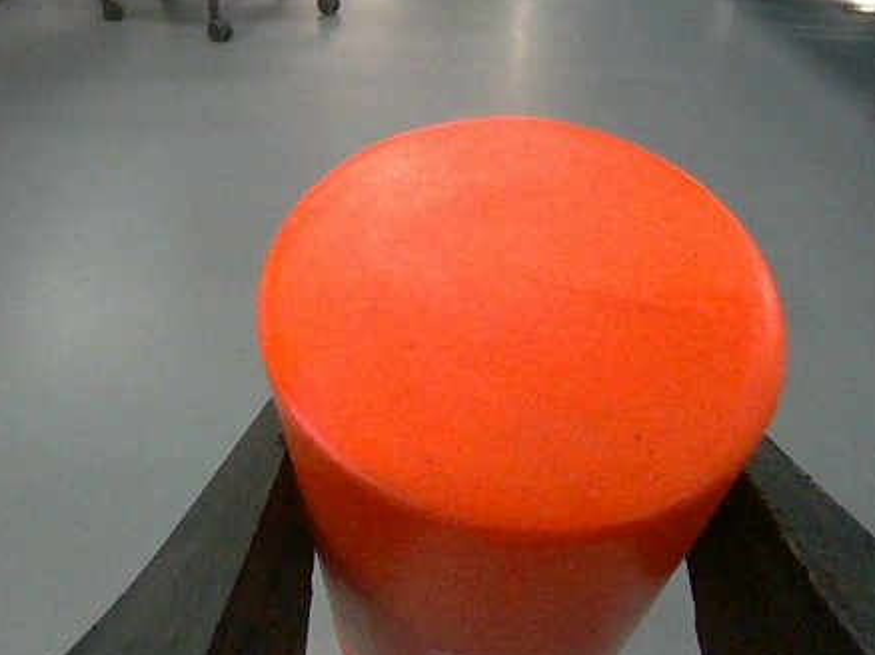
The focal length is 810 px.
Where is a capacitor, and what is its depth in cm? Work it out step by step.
Pixel: (524, 360)
Edge pixels: (294, 468), (784, 336)
Apparent span = sqrt((784 - 294)^2 + (468 - 336)^2) = 507 px
Actual span: about 4.2 cm
Depth = focal length * actual span / apparent span = 810 * 4.2 / 507 = 6.7 cm
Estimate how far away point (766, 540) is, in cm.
7.2
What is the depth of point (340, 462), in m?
0.062
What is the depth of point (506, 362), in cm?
6.4
